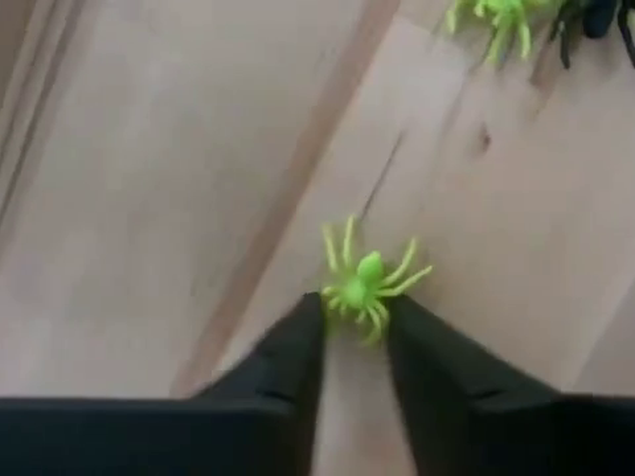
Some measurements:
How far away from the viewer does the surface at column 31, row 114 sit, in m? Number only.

0.103

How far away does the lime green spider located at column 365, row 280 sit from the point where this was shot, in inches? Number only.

4.2

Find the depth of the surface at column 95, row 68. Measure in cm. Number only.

10.2

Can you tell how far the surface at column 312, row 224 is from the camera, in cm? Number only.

10.7

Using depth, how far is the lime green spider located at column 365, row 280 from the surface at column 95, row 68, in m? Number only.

0.083

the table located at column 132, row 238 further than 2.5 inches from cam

yes

